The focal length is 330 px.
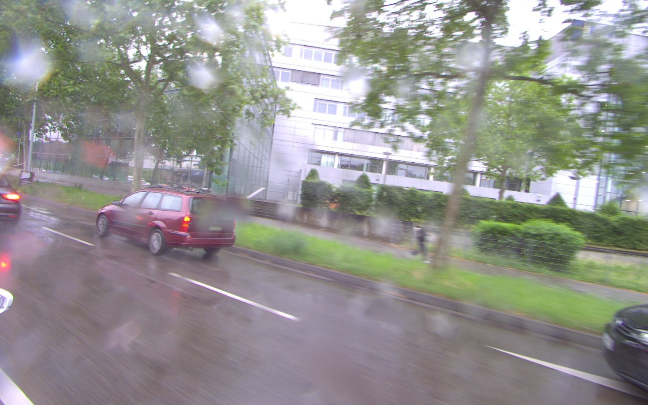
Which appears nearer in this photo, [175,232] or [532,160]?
[175,232]

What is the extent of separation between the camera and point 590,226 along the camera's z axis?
65.2 ft

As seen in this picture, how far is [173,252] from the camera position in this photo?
723 cm

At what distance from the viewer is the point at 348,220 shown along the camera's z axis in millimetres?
19954

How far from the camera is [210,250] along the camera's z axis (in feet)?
23.9

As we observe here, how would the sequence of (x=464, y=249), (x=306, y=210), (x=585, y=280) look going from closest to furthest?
(x=585, y=280) → (x=464, y=249) → (x=306, y=210)

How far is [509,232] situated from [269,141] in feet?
130

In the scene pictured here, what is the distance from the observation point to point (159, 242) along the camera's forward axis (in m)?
7.45

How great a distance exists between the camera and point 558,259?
1425 cm

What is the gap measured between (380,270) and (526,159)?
27891 mm

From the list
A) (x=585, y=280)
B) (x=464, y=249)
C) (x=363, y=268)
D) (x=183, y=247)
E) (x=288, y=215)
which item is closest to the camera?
(x=183, y=247)

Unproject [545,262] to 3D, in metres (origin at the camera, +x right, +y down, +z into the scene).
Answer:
(9.56, 2.13, 14.44)

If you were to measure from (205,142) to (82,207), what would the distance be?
6.41 m

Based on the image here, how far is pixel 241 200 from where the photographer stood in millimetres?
26821

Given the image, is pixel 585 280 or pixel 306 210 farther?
pixel 306 210

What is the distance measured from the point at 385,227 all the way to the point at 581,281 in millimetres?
8933

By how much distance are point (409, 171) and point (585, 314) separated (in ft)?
156

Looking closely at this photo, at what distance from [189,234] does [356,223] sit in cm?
1354

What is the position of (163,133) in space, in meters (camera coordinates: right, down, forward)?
(-9.90, -4.58, 20.33)

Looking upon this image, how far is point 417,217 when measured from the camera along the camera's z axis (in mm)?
19417

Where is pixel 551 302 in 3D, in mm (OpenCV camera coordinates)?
(4670, 1814, 6885)

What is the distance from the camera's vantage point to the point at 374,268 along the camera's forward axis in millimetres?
8603

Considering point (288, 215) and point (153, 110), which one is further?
point (288, 215)
